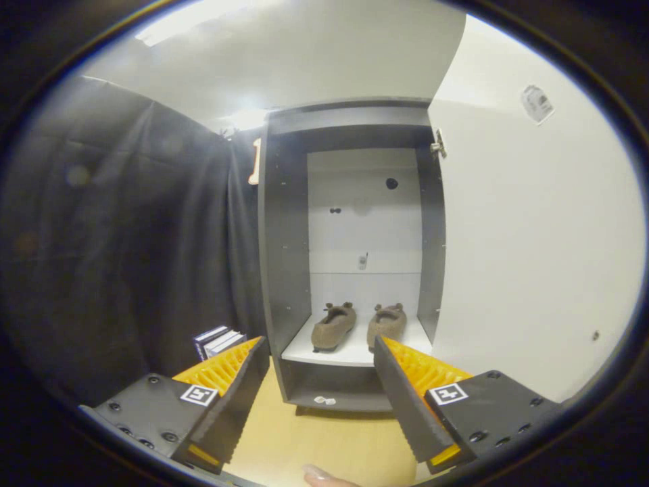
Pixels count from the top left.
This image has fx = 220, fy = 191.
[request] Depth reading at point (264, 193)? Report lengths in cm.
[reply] 40.6
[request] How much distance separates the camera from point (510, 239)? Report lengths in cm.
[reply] 17.3
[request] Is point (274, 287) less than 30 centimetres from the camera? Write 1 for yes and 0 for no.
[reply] 0
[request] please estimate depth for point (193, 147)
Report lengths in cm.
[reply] 76.6
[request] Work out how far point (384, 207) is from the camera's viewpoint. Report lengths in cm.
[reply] 64.5
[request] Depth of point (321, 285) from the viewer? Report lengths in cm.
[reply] 69.5
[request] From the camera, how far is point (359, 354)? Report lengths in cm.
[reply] 41.9
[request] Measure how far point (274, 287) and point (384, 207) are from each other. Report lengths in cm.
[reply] 41.7
